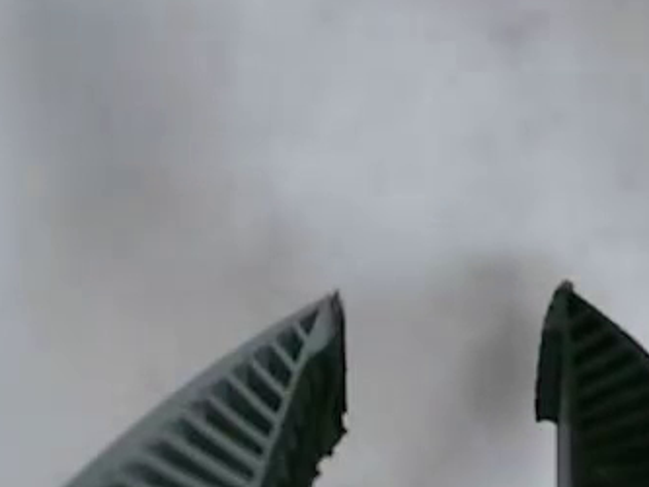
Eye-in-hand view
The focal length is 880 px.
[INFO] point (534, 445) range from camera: 6 in.
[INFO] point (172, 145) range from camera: 7 in.
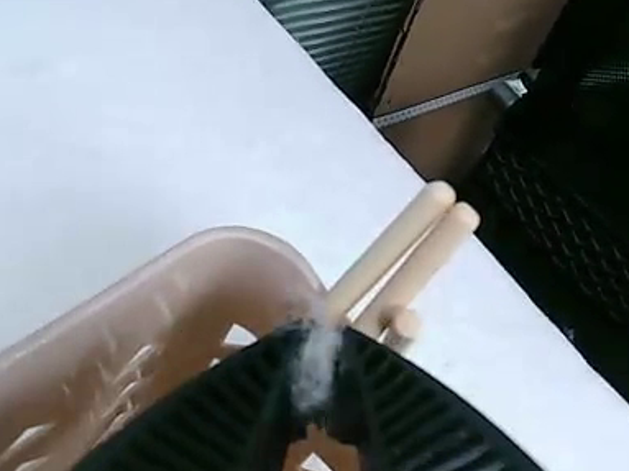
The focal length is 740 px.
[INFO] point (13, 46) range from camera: 14 in.
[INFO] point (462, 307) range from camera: 15 in.
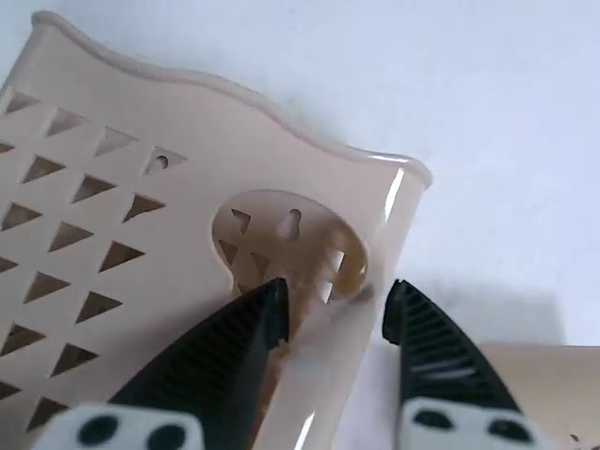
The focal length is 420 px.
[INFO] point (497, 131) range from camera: 9 in.
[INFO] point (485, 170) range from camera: 9 in.
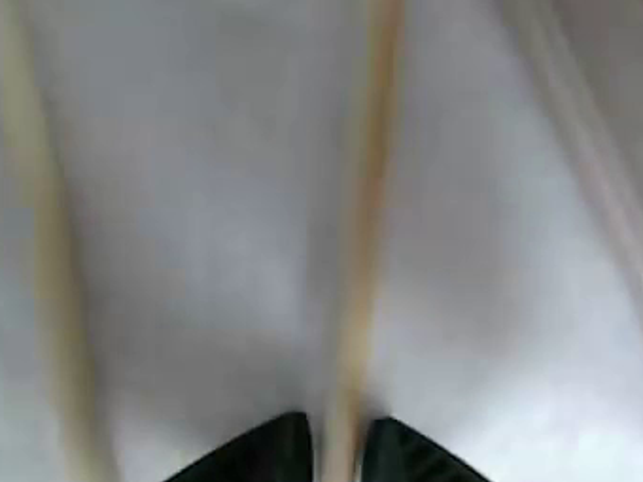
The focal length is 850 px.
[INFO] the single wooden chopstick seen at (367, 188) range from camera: 6 in.
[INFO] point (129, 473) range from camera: 6 in.
